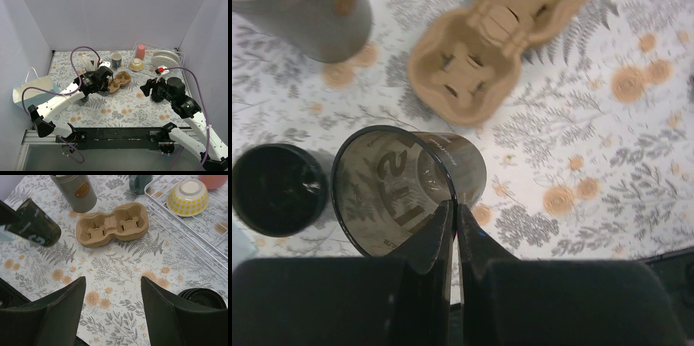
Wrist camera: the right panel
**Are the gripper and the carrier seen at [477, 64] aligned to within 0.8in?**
No.

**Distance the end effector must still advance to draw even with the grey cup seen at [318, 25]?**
7.5in.

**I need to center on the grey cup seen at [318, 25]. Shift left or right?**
Left.

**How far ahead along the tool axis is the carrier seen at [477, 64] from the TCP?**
8.9in.

